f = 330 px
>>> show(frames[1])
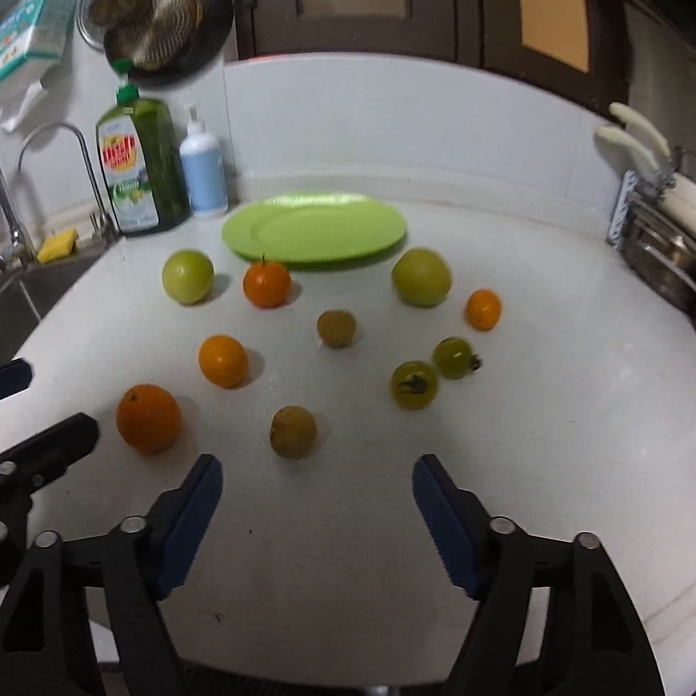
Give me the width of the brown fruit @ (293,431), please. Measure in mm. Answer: Maybe 25 millimeters.
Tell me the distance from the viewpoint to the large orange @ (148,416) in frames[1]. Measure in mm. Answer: I'd say 166 millimeters.
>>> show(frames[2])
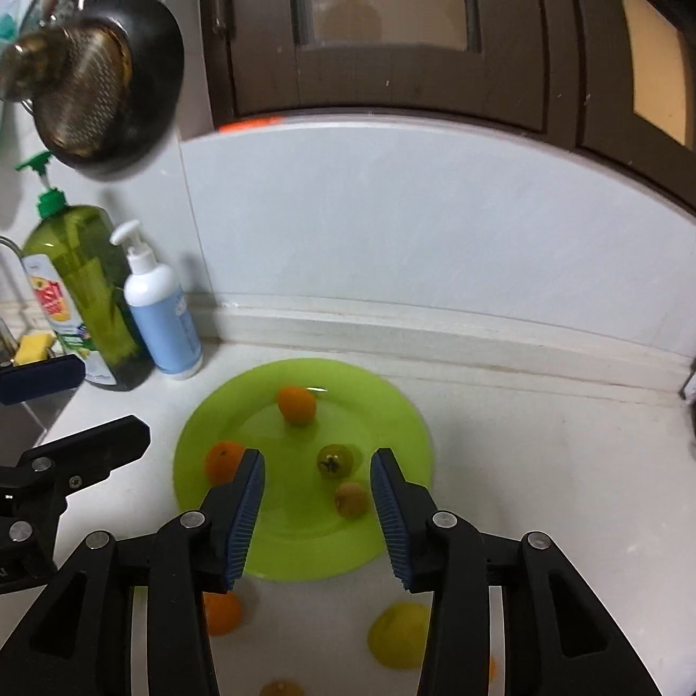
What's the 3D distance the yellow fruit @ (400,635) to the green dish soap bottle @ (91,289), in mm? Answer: They're about 380 millimeters apart.
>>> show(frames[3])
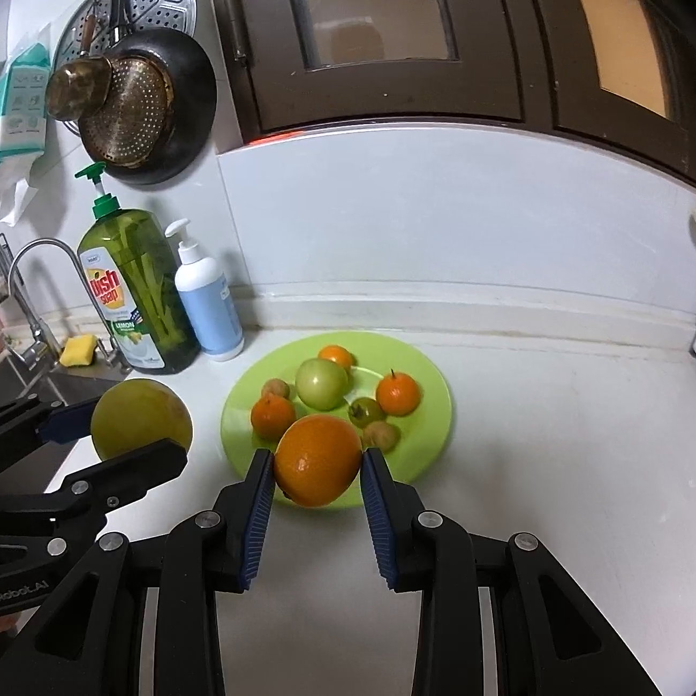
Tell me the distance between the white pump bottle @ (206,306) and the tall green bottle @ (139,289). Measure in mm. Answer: 84 millimeters or so.
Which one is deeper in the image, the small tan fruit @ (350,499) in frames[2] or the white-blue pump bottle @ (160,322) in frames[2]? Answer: The white-blue pump bottle, I'd say.
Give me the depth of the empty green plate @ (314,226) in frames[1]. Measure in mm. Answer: It's about 386 millimeters away.
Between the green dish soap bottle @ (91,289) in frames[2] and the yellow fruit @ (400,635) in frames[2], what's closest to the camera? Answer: The yellow fruit sits closer.
